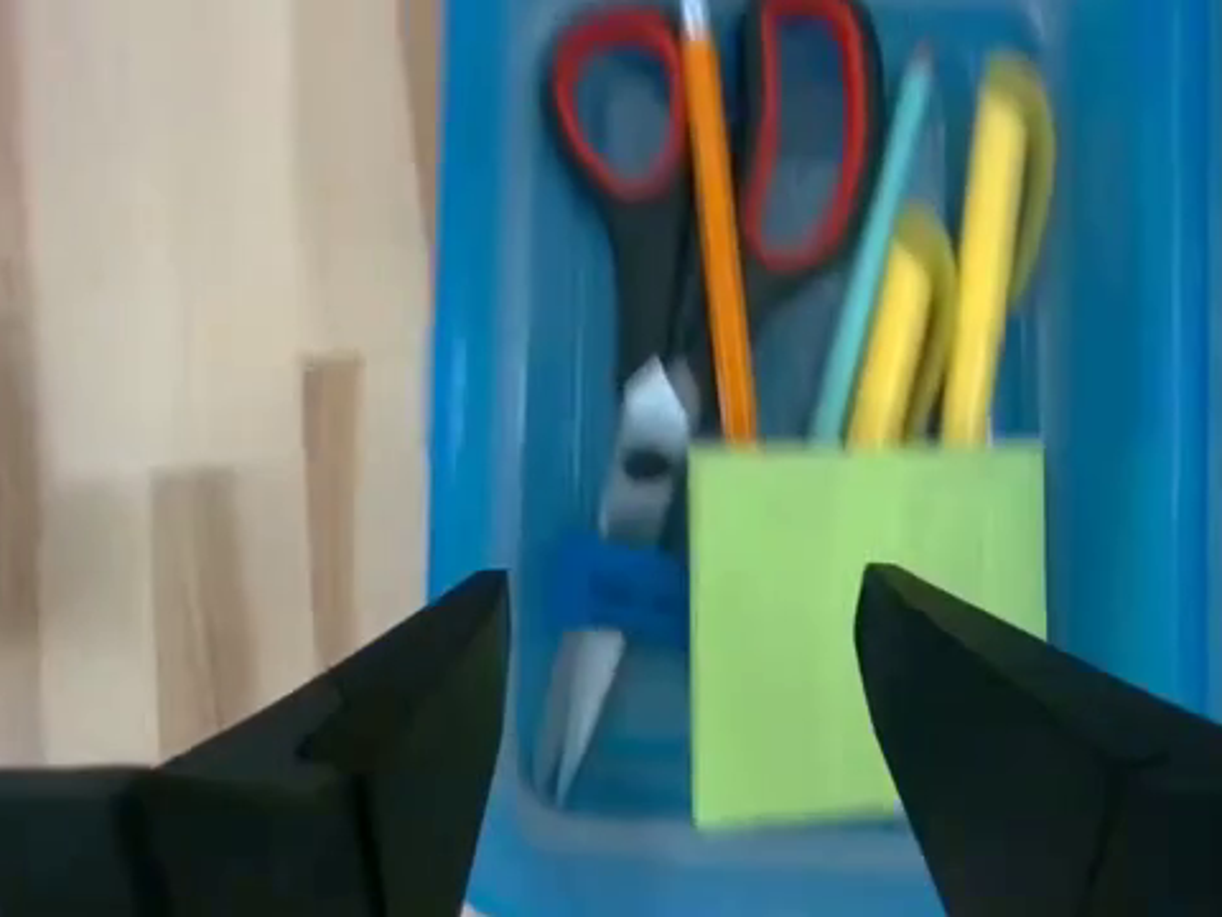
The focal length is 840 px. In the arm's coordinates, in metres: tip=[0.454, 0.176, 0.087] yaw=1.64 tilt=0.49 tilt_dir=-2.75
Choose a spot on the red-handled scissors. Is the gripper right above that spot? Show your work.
Red-handled scissors: at (650, 154)
Spot straight below the gripper: (703, 589)
Offset right in the image ≈ -0.012 m
Offset up in the image ≈ 0.099 m
Image right, in the arm's axes = (cos(yaw), sin(yaw)) = (cos(1.64), sin(1.64)) = (-0.069, 0.998)
Image up, in the arm's axes = (-sin(yaw), cos(yaw)) = (-0.998, -0.069)
Move = offset right * image right + offset up * image up = -0.012 * (-0.069, 0.998) + 0.099 * (-0.998, -0.069) = (-0.098, -0.019) m
New position = tip + move = (0.454, 0.176) + (-0.098, -0.019) = (0.356, 0.157) m
Distance to move = sqrt((-0.098)^2 + (-0.019)^2) = 0.100 m
Lined up (within 0.02 m)? 0.100 >= 0.02, so no
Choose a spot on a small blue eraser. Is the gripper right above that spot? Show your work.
Small blue eraser: at (604, 584)
Spot straight below the gripper: (703, 589)
Offset right in the image ≈ -0.023 m
Offset up in the image ≈ 0.000 m
Image right, in the arm's axes = (cos(yaw), sin(yaw)) = (cos(1.64), sin(1.64)) = (-0.069, 0.998)
Image up, in the arm's axes = (-sin(yaw), cos(yaw)) = (-0.998, -0.069)
Move = offset right * image right + offset up * image up = -0.023 * (-0.069, 0.998) + 0.000 * (-0.998, -0.069) = (0.002, -0.023) m
New position = tip + move = (0.454, 0.176) + (0.002, -0.023) = (0.456, 0.153) m
Distance to move = sqrt(0.002^2 + (-0.023)^2) = 0.023 m
Lined up (within 0.02 m)? 0.023 >= 0.02, so no
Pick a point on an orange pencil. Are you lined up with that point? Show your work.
Orange pencil: at (719, 230)
Spot straight below the gripper: (703, 589)
Offset right in the image ≈ 0.003 m
Offset up in the image ≈ 0.078 m
Image right, in the arm's axes = (cos(yaw), sin(yaw)) = (cos(1.64), sin(1.64)) = (-0.069, 0.998)
Image up, in the arm's axes = (-sin(yaw), cos(yaw)) = (-0.998, -0.069)
Move = offset right * image right + offset up * image up = 0.003 * (-0.069, 0.998) + 0.078 * (-0.998, -0.069) = (-0.078, -0.002) m
New position = tip + move = (0.454, 0.176) + (-0.078, -0.002) = (0.376, 0.174) m
Distance to move = sqrt((-0.078)^2 + (-0.002)^2) = 0.078 m
Lined up (within 0.02 m)? 0.078 >= 0.02, so no
